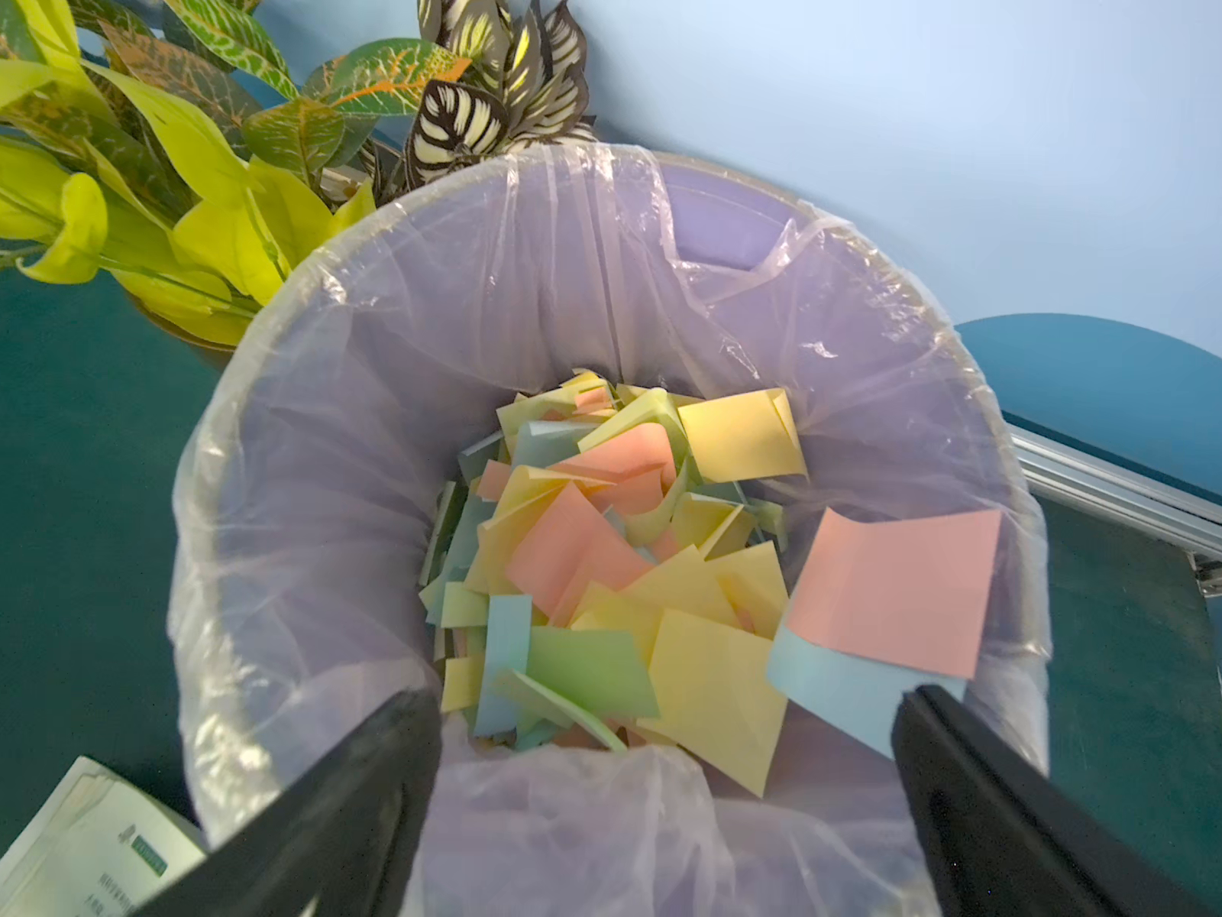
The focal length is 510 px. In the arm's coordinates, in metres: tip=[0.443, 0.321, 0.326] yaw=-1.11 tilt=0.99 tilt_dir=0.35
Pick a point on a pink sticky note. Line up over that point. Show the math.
Pink sticky note: at (889, 600)
Where the gripper would land: (626, 739)
Error right in the picture ~ 0.090 m
Error up in the picture ~ 0.040 m
Picture right, in the arm's axes = (cos(yaw), sin(yaw)) = (cos(-1.11), sin(-1.11)) = (0.445, -0.896)
Picture up, in the arm's axes = (-sin(yaw), cos(yaw)) = (0.896, 0.445)
Move = error right * picture right + error up * picture up = 0.090 * (0.445, -0.896) + 0.040 * (0.896, 0.445) = (0.076, -0.063) m
Target = tip + move = (0.443, 0.321) + (0.076, -0.063) = (0.519, 0.258) m
Distance to move = sqrt(0.076**2 + (-0.063)**2) = 0.099 m
Already lined up (within 0.02 m)? 0.099 >= 0.02, so no
